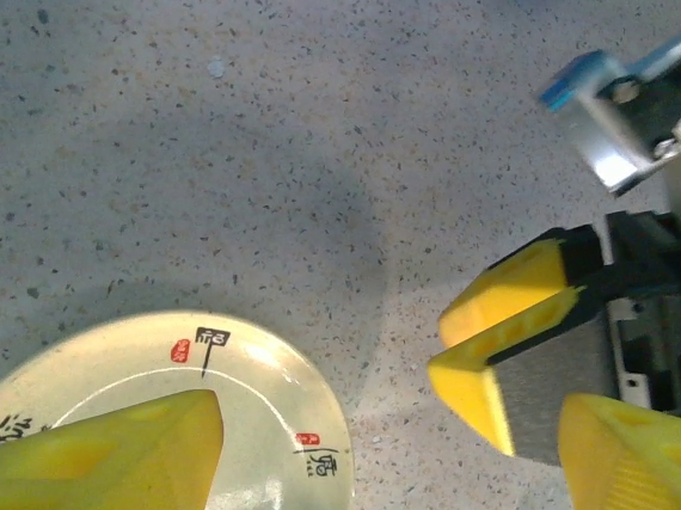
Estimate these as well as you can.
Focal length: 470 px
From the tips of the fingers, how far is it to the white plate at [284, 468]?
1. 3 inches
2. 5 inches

2

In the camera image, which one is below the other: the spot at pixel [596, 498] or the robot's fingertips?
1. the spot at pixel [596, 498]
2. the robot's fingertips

1

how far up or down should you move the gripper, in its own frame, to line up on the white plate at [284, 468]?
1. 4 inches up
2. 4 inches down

2

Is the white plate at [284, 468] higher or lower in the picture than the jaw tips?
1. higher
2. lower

2

